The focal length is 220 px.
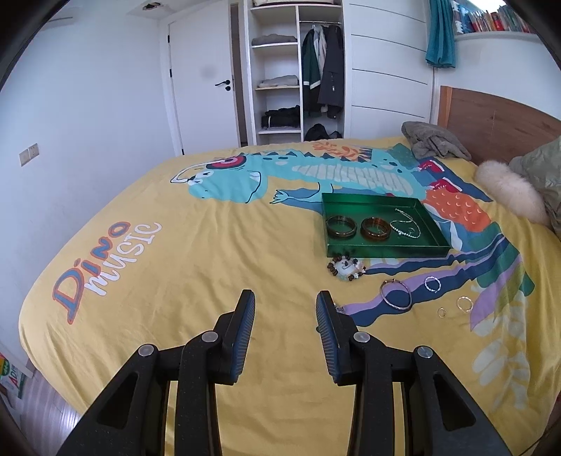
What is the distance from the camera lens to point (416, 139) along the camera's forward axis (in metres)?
0.828

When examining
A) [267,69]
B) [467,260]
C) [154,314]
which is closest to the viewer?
[154,314]

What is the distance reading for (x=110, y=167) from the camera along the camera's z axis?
1.344 metres

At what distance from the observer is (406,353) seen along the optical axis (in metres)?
0.068

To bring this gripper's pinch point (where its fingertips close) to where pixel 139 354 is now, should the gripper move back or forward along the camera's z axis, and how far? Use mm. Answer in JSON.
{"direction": "back", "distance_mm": 71}

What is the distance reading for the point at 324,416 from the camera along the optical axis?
8.16 inches

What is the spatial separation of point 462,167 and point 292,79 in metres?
1.404

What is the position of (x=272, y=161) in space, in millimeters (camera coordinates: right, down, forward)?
(-56, -338, 896)

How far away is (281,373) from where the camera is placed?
264mm

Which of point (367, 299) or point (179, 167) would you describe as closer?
point (367, 299)

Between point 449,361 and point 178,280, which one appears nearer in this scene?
point 449,361

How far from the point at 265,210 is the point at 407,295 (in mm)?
409

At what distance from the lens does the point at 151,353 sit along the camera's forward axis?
0.204 ft

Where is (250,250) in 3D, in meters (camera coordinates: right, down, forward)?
(-0.075, 0.025, 0.461)

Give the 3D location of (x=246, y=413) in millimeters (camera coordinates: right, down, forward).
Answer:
(-52, 232, 214)

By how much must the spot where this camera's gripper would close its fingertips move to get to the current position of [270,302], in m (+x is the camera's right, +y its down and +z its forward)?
(-0.024, 0.074, 0.231)

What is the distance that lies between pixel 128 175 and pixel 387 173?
2.081 m

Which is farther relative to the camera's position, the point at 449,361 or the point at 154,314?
the point at 154,314

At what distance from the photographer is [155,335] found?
0.951ft

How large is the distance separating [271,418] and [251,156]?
0.991 meters

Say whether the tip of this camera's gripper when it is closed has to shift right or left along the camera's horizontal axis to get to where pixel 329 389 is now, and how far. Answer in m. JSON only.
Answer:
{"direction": "right", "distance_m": 0.061}

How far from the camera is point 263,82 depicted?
58.86 inches

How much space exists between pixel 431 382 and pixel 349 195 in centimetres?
57.3

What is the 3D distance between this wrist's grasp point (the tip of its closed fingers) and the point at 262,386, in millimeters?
208

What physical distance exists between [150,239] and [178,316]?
285 mm

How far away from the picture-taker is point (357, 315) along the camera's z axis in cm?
32.9

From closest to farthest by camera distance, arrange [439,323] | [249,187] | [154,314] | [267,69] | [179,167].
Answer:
[439,323] → [154,314] → [249,187] → [179,167] → [267,69]
